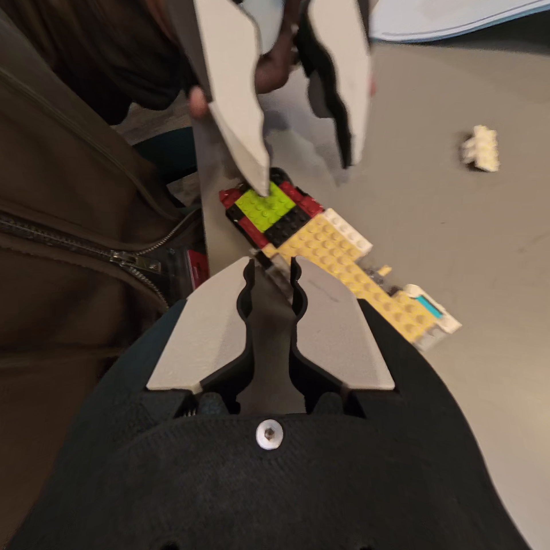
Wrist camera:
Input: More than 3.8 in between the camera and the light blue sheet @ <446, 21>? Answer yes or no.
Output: yes
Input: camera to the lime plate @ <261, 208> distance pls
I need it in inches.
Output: 6.8
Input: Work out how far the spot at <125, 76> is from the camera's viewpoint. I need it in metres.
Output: 0.217
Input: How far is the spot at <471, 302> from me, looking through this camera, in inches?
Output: 5.8
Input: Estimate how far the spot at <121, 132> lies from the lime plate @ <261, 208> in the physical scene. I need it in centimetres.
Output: 173.7
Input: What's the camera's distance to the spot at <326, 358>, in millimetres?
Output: 71
